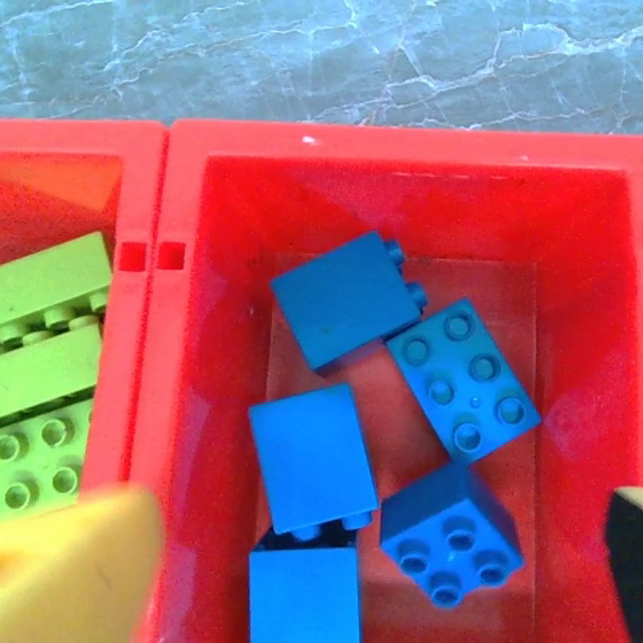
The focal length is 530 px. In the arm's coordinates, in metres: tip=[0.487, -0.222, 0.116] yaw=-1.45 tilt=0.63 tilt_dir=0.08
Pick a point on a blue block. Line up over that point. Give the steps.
Blue block: at (448, 532)
Where the gripper would land: (374, 477)
Error right in the image ≈ 0.020 m
Error up in the image ≈ -0.015 m
Image right, in the arm's axes = (cos(yaw), sin(yaw)) = (cos(-1.45), sin(-1.45)) = (0.121, -0.993)
Image up, in the arm's axes = (-sin(yaw), cos(yaw)) = (0.993, 0.121)
Move = error right × image right + error up × image up = 0.020 × (0.121, -0.993) + (-0.015) × (0.993, 0.121) = (-0.012, -0.022) m
Target = tip + move = (0.487, -0.222) + (-0.012, -0.022) = (0.475, -0.244) m
Distance to move = √((-0.012)² + (-0.022)²) = 0.025 m
Already lined up (within 0.02 m)? 0.025 ≥ 0.02, so no
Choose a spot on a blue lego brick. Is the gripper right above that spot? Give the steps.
Blue lego brick: at (477, 407)
Where the gripper would land: (374, 477)
Error right in the image ≈ 0.034 m
Error up in the image ≈ 0.020 m
Image right, in the arm's axes = (cos(yaw), sin(yaw)) = (cos(-1.45), sin(-1.45)) = (0.121, -0.993)
Image up, in the arm's axes = (-sin(yaw), cos(yaw)) = (0.993, 0.121)
Move = error right × image right + error up × image up = 0.034 × (0.121, -0.993) + 0.020 × (0.993, 0.121) = (0.024, -0.031) m
Target = tip + move = (0.487, -0.222) + (0.024, -0.031) = (0.511, -0.253) m
Distance to move = √(0.024² + (-0.031)²) = 0.039 m
Lined up (within 0.02 m)? 0.039 ≥ 0.02, so no
